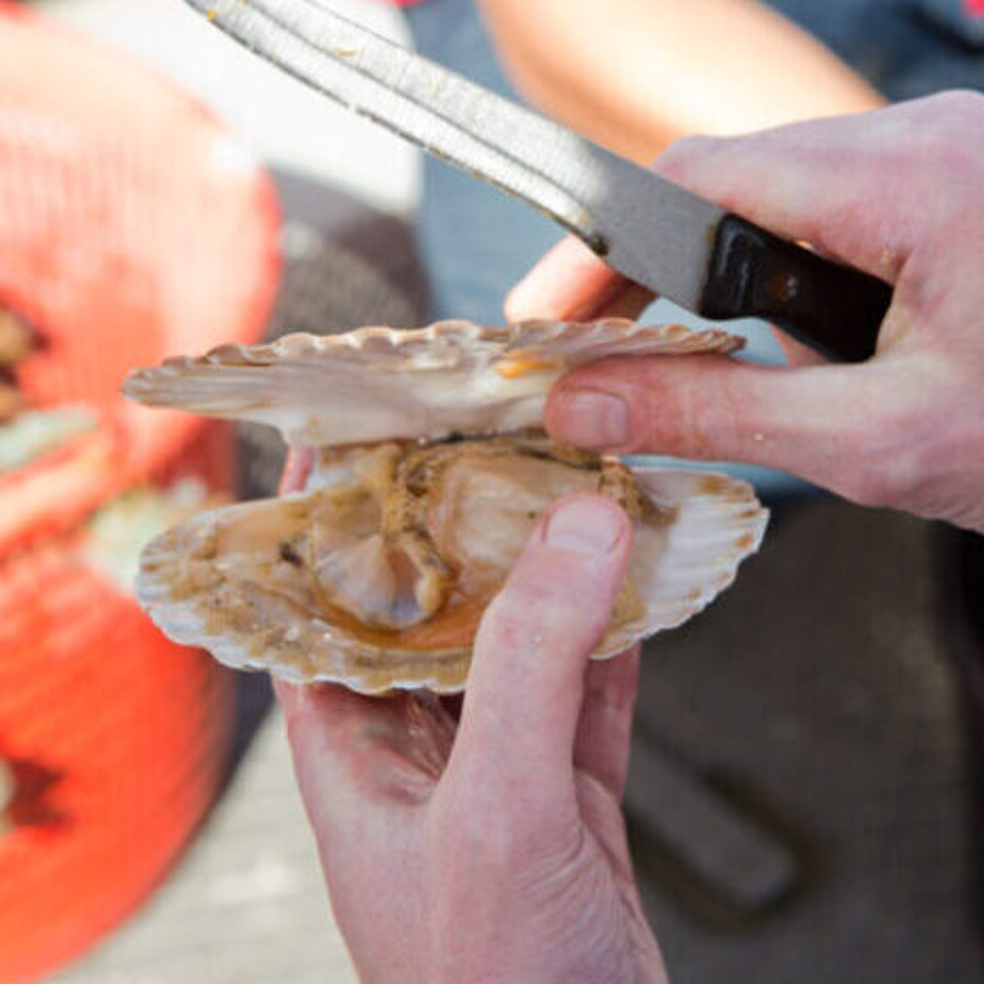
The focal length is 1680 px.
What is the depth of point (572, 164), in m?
0.283
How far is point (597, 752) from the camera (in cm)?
34.7
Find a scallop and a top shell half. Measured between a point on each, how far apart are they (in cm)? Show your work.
Scallop: pixel (417, 500), depth ≈ 35.5 cm
Top shell half: pixel (405, 379), depth ≈ 33.1 cm
Difference in the image plane ≈ 2.4 cm
Depth difference = 35.5 - 33.1 = 2.4 cm
Distance = √(difference in the image plane² + depth difference²) = √(2.4² + 2.4²) = 3.4 cm
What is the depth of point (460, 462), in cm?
36.0
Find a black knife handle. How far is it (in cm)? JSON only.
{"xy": [794, 290], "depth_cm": 30.3}
